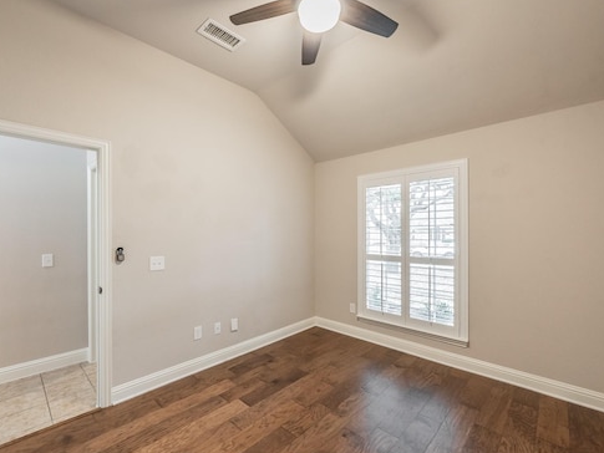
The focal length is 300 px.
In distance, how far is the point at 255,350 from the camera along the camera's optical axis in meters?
3.36

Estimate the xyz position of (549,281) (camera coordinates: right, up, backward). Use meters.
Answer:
(2.08, -0.47, -2.60)

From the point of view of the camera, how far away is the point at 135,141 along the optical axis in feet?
8.16

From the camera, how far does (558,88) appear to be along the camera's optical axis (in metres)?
2.43

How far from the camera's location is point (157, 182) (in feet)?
8.60

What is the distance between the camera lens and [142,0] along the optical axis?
2115 mm

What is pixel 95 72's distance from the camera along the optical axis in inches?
90.2

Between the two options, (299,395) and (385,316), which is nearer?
(299,395)

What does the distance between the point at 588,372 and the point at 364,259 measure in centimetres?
214

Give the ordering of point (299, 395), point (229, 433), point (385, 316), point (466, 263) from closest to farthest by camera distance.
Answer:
1. point (229, 433)
2. point (299, 395)
3. point (466, 263)
4. point (385, 316)

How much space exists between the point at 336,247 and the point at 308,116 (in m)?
1.71

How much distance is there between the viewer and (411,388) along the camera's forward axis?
2.62m

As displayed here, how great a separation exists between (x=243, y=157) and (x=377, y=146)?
1589 millimetres

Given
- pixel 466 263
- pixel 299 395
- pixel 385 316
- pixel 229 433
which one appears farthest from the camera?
pixel 385 316

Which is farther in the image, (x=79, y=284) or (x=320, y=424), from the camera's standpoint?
(x=79, y=284)

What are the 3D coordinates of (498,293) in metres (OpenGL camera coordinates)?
(1.82, -0.63, -2.85)

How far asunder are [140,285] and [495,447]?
9.27 feet

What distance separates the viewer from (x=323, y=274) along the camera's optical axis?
423cm

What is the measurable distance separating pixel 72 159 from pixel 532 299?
182 inches

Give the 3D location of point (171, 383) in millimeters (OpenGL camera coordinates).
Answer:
(-1186, -1427, -2615)

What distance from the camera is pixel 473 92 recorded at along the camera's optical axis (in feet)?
8.77

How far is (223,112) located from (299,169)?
130 cm

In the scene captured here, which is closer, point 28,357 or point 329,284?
point 28,357
